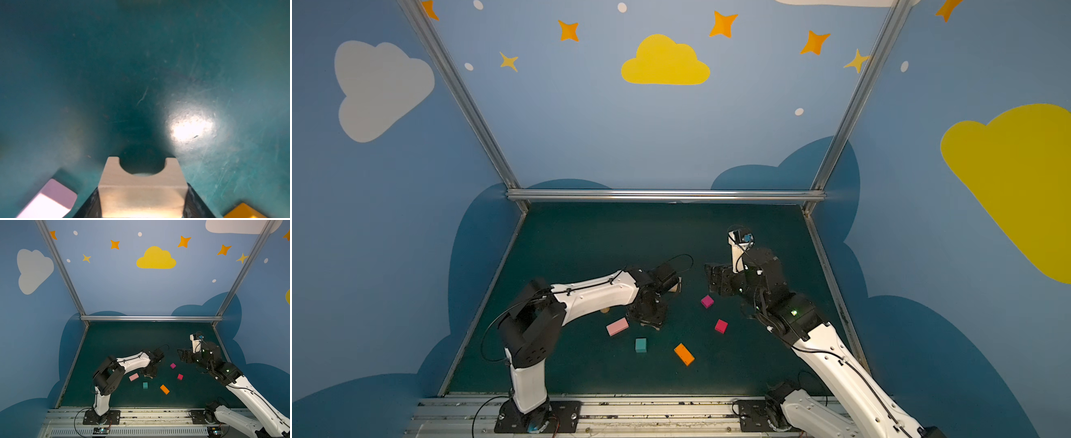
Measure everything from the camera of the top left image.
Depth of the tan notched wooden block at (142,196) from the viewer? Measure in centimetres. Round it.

7 cm

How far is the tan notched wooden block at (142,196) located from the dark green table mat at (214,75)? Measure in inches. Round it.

3 in

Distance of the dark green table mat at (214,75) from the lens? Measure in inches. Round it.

3 in

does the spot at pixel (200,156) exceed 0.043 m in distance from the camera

yes

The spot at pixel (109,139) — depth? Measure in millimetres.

94 mm

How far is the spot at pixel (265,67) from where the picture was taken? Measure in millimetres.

84 mm

